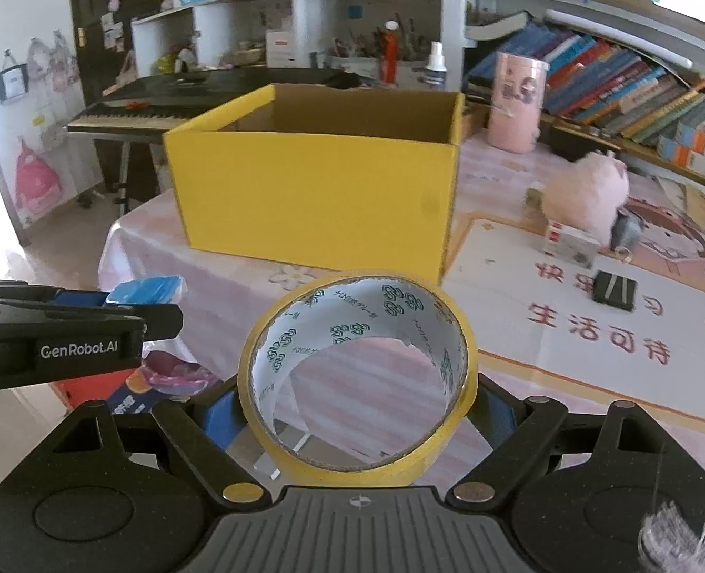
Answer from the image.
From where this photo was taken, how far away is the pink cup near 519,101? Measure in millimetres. Roughly 527 millimetres
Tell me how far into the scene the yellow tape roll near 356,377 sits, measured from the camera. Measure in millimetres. Roughly 299 millimetres
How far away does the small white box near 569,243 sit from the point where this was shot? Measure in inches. Roughly 13 inches
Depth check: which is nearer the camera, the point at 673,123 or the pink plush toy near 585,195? The pink plush toy near 585,195
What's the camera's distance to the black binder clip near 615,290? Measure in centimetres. Roughly 29 centimetres
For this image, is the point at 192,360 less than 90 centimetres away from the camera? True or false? True
